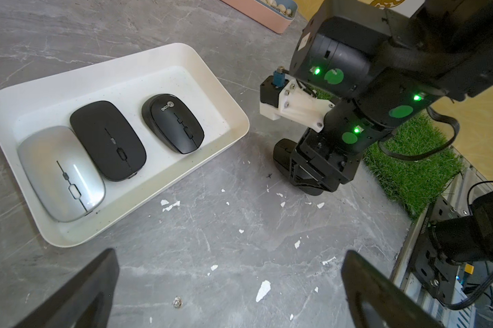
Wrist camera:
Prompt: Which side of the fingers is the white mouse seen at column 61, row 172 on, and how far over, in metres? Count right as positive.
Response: -0.176

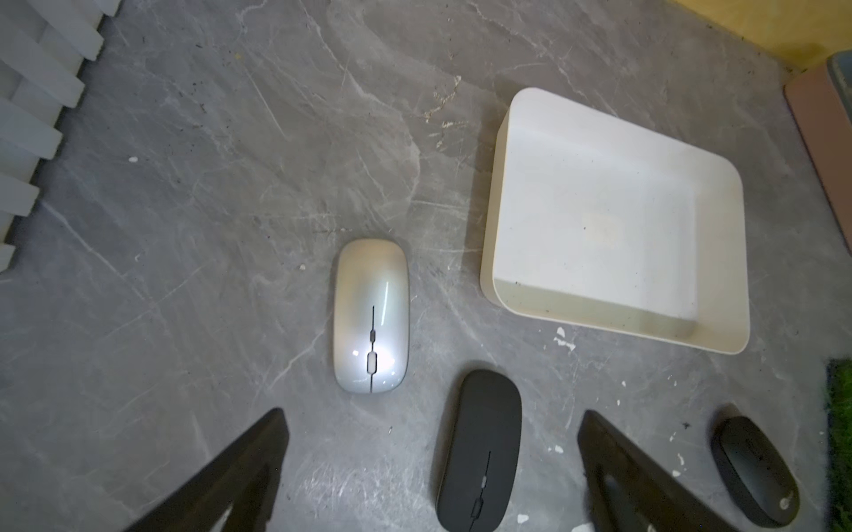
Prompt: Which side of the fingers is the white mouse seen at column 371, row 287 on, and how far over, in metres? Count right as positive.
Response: -0.042

